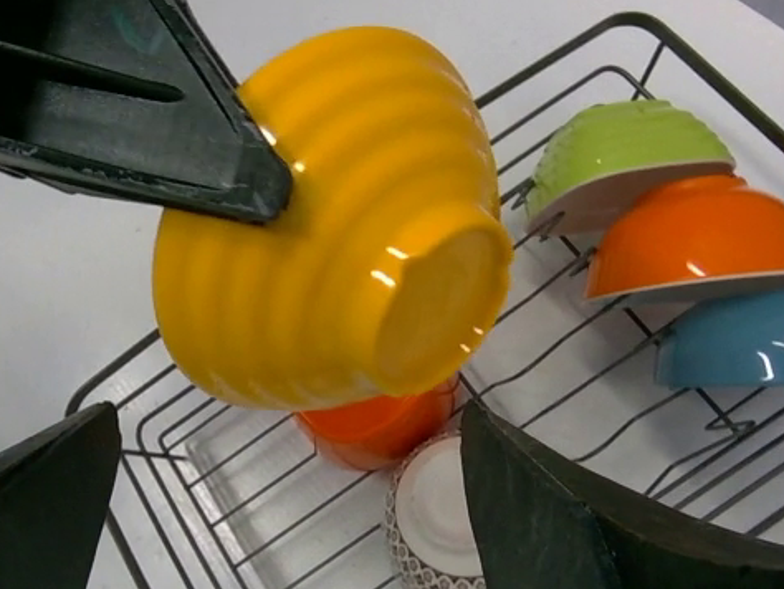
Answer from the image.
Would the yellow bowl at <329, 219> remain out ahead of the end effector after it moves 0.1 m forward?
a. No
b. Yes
a.
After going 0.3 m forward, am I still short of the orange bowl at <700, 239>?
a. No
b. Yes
a.
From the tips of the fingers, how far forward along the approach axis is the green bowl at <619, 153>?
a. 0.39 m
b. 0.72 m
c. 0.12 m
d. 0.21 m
d.
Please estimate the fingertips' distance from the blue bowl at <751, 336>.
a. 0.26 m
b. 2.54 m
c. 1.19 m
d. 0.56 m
a.
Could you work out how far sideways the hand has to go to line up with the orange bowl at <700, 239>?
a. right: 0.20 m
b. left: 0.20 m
a.
